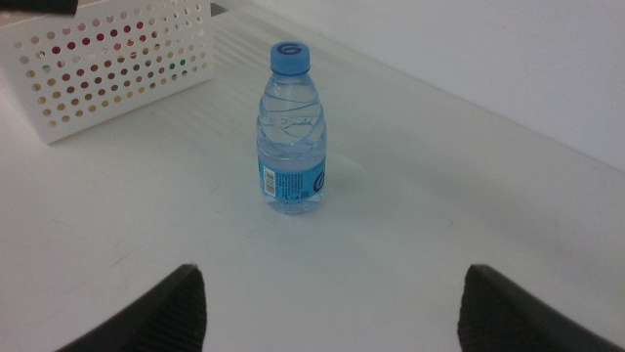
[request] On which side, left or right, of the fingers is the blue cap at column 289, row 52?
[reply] It's left for the blue cap at column 289, row 52.
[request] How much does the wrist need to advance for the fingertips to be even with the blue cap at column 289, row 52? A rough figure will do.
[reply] It's 26 cm.
